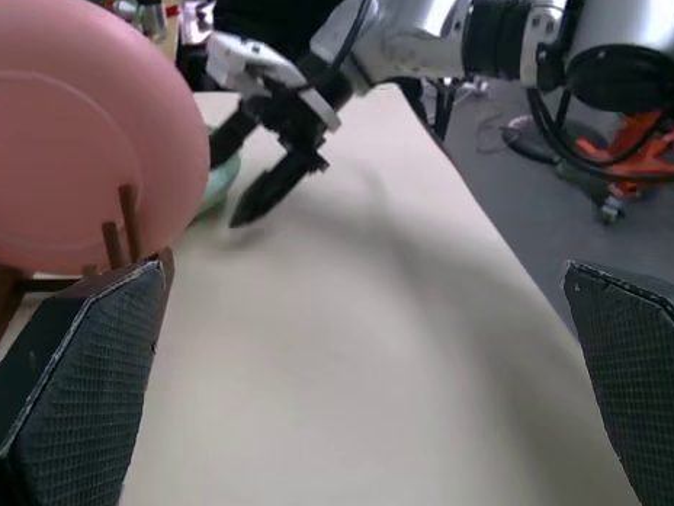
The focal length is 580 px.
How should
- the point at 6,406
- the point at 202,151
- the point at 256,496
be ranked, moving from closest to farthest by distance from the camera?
the point at 6,406 → the point at 256,496 → the point at 202,151

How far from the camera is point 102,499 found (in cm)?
7.3

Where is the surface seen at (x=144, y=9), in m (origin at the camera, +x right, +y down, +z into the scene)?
(-0.429, -0.543, 1.236)

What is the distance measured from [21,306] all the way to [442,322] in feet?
0.914

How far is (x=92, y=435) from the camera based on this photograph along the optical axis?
0.233ft

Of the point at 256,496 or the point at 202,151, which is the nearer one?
the point at 256,496

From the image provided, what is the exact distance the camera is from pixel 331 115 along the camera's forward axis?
0.422 metres

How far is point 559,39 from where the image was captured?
0.354 meters

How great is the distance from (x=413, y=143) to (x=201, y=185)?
0.311 meters

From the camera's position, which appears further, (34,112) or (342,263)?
(342,263)

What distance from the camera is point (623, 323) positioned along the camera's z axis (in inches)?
3.36

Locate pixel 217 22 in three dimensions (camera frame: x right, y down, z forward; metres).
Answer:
(-0.205, -0.394, 0.957)

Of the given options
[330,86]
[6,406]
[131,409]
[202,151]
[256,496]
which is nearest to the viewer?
[6,406]

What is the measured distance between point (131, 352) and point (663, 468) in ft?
0.245

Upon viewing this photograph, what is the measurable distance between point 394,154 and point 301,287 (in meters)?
0.227

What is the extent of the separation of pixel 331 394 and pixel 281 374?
0.033 m

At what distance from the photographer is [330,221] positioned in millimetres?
471

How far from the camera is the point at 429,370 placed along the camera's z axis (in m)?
0.348

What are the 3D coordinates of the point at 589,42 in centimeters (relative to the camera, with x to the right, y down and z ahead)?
(14.8, -12.3, 33.6)

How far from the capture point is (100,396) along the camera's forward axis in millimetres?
74

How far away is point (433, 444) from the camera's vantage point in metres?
0.306

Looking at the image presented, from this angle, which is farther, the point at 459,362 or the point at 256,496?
the point at 459,362

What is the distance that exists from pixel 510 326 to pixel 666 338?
31.8 cm
